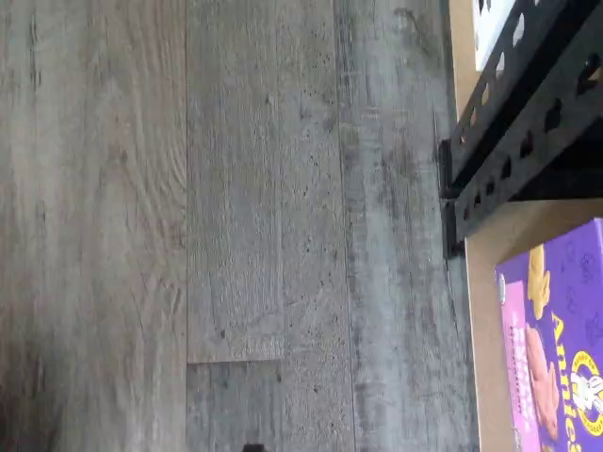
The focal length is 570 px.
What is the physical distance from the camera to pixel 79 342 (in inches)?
19.67

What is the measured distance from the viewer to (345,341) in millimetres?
483

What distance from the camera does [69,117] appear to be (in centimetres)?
53.8

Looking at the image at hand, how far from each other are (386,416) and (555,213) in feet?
0.685

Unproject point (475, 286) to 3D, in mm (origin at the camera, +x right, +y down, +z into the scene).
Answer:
(121, 37, 414)

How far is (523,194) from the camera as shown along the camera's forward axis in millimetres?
405

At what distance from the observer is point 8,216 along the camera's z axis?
1.726ft

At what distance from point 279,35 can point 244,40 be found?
0.033 m

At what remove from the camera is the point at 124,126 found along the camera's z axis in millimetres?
532

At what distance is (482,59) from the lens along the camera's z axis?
41.2 centimetres

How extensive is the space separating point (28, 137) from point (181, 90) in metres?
0.150

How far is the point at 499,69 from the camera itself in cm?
30.8

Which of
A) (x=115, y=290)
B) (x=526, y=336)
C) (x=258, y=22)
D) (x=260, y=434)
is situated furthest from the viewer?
(x=258, y=22)

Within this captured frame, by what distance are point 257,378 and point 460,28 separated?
12.91 inches

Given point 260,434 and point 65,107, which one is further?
point 65,107

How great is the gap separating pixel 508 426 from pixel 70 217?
0.405 meters

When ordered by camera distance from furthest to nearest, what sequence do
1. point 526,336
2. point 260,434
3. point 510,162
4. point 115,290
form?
1. point 115,290
2. point 260,434
3. point 526,336
4. point 510,162

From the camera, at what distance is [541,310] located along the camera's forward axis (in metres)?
0.293

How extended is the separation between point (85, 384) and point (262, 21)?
1.200 ft

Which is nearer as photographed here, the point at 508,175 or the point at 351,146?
the point at 508,175

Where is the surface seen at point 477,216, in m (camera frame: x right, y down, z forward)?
(0.110, -0.013, 0.373)

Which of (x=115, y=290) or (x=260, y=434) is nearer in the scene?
(x=260, y=434)

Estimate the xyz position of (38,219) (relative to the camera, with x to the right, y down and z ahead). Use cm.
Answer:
(-24.8, -1.5, 52.3)
